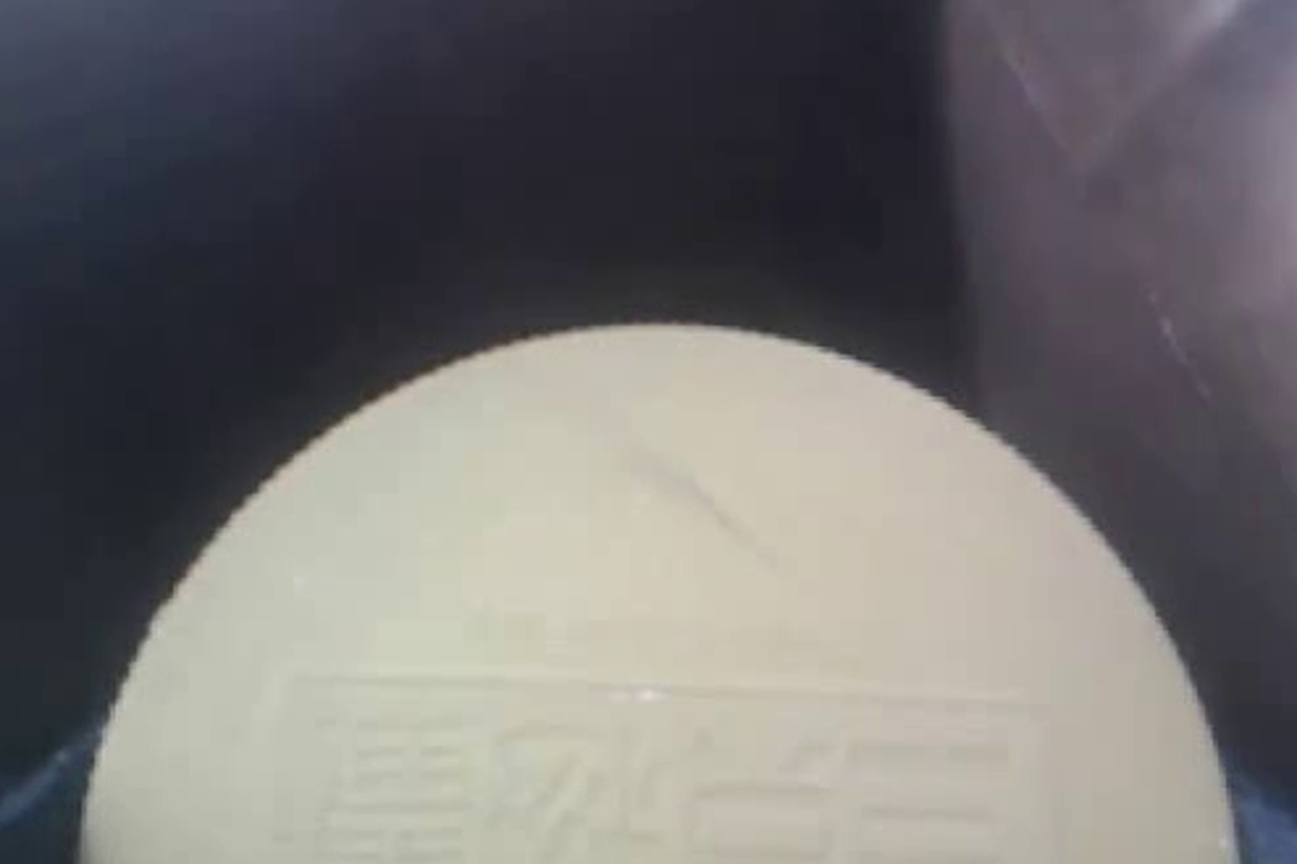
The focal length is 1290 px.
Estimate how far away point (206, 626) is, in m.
0.081
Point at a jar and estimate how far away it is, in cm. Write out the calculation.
Location: (660, 773)
Edges: (101, 745), (1211, 745)
Apparent span = 1211 − 101 = 1110 px
Actual span ≈ 6.7 cm
Depth = focal length × actual span ÷ apparent span = 1290 × 6.7 ÷ 1110 = 7.8 cm
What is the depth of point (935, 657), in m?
0.081
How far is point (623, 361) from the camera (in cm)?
8.9
